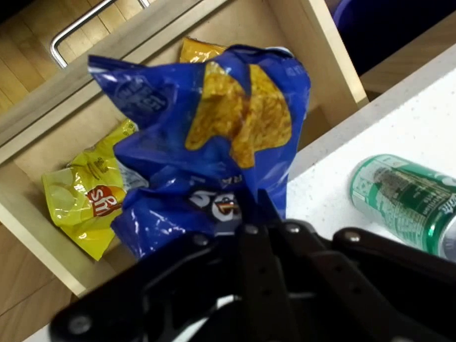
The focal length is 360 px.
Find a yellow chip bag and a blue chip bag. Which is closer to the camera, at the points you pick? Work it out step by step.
Yellow chip bag: at (86, 188), depth ~ 40.6 cm
Blue chip bag: at (216, 111), depth ~ 12.9 cm
Depths: 12.9 < 40.6
Closer to the camera: blue chip bag
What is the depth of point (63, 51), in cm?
101.3
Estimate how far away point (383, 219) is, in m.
0.283
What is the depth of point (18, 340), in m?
0.446
